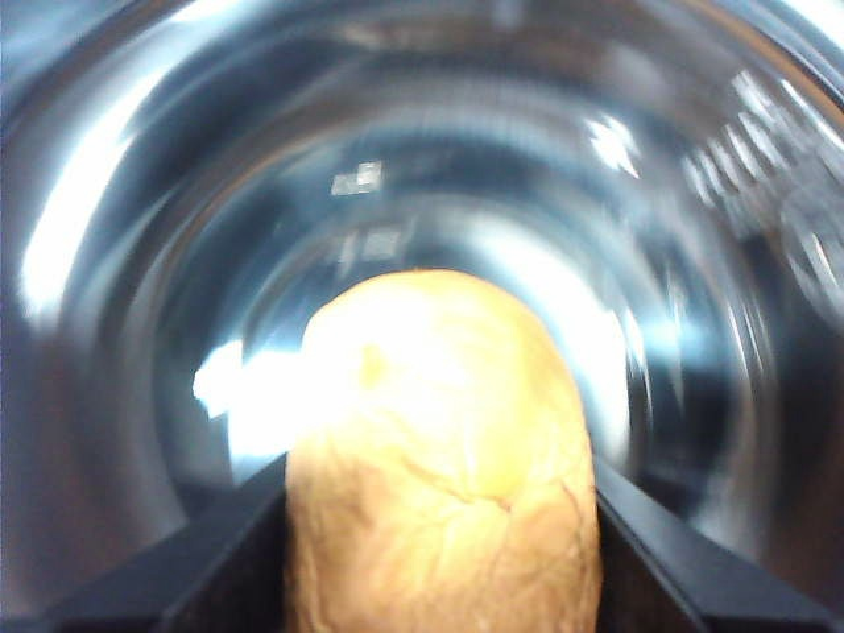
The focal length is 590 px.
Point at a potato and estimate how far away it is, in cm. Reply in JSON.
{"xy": [442, 462], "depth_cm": 8.3}
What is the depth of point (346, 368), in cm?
9.2
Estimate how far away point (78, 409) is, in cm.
15.1
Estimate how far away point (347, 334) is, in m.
0.095
